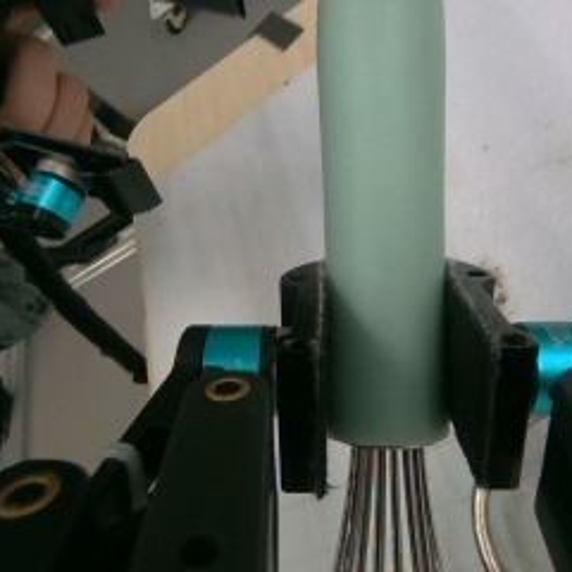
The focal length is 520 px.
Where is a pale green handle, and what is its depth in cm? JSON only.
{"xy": [380, 34], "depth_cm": 7.9}
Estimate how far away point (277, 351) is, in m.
0.072
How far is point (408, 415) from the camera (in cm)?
8.3
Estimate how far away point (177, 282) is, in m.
0.290
